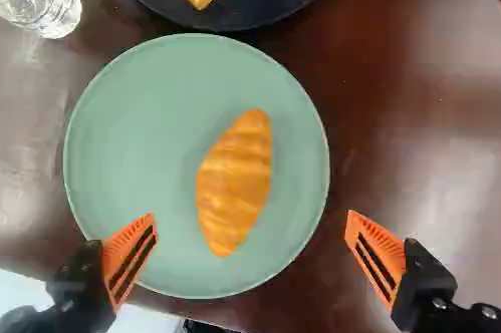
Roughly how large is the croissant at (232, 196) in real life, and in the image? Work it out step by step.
Actual size ≈ 12.4 cm
Opposite edges: (230, 254), (235, 120)
Size in pixels = √((235 - 230)² + (254 - 120)²) = 134 px
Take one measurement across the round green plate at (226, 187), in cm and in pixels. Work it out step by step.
Actual size ≈ 25.5 cm
Opposite edges: (97, 76), (300, 252)
Size in pixels = √((300 - 97)² + (252 - 76)²) = 269 px
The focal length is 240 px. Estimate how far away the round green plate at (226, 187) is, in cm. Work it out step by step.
Depth = focal length · actual size / size in pixels = 240 · 25.5 / 269 = 22.8 cm
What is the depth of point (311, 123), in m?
0.224
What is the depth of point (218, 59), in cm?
21.5
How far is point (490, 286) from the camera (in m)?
0.253
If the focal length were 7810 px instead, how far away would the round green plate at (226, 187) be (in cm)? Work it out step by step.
Depth = focal length · actual size / size in pixels = 7810 · 25.5 / 269 = 740.4 cm
